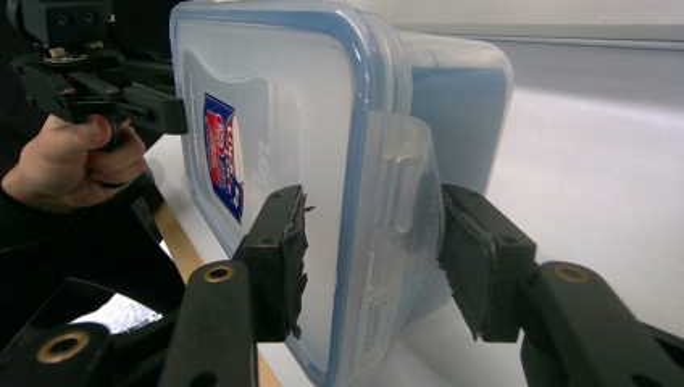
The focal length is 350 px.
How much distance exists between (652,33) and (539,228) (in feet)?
0.411

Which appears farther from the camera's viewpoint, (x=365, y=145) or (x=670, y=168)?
(x=670, y=168)

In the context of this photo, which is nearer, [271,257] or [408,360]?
[271,257]

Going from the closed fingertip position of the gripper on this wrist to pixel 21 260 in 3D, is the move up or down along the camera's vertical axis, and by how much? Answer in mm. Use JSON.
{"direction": "down", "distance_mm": 56}

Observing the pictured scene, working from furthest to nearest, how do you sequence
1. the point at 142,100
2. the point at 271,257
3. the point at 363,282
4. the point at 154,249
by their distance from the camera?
the point at 154,249 → the point at 142,100 → the point at 363,282 → the point at 271,257

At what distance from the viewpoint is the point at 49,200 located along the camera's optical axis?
299 millimetres

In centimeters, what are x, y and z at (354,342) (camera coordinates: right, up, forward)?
(0.4, -4.2, 9.7)

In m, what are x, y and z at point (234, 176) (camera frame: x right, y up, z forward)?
(-0.059, 0.009, 0.193)

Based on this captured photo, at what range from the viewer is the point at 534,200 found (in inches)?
7.15

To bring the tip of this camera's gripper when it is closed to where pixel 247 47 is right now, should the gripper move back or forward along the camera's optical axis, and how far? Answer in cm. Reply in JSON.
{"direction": "forward", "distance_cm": 3.2}

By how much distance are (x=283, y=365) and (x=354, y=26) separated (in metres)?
0.191

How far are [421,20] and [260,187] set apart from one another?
0.221 meters

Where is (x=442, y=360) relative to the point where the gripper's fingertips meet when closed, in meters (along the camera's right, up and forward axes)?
(0.039, -0.072, 0.051)

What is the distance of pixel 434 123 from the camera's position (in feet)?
0.318

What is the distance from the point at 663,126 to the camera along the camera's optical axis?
169mm

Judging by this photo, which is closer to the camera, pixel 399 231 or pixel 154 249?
pixel 399 231

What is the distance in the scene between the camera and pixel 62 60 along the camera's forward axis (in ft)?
0.775

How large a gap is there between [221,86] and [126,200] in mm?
304

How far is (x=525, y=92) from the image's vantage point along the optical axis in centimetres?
22.1

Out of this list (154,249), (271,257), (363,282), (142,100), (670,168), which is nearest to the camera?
(271,257)

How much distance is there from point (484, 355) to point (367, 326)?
89 millimetres

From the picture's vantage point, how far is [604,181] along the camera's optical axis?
0.170 meters

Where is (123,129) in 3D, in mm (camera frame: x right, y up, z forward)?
(-182, 53, 291)

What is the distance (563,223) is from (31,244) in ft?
1.384

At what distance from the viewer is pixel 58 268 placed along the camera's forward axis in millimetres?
367

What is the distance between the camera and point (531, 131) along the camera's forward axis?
0.670 ft

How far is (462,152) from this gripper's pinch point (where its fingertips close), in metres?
0.037
